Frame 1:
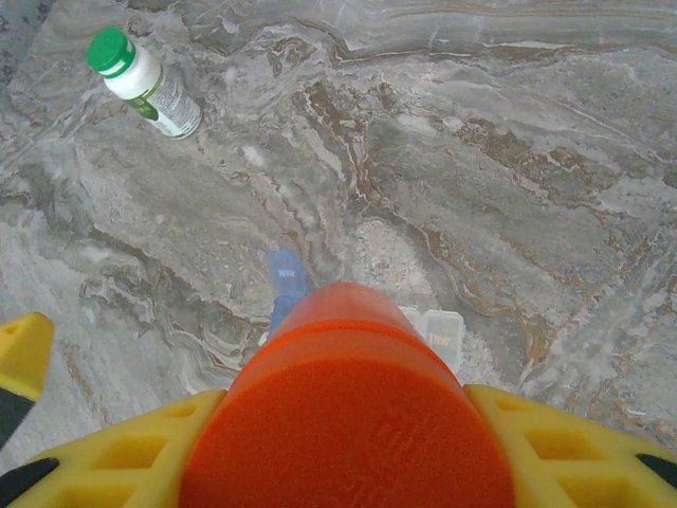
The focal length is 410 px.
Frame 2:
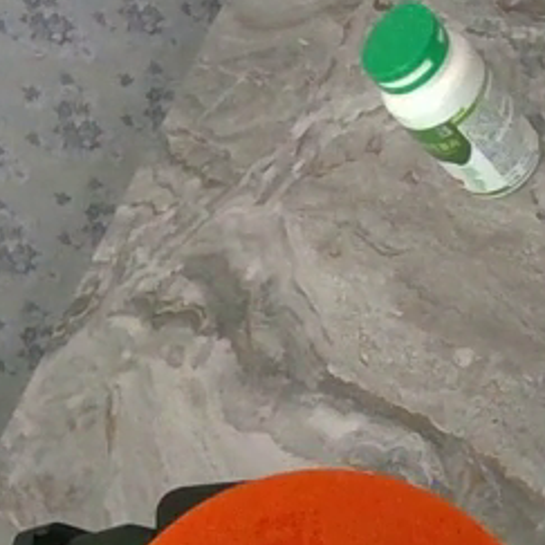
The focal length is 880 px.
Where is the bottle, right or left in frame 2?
Right
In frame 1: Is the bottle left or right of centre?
Left
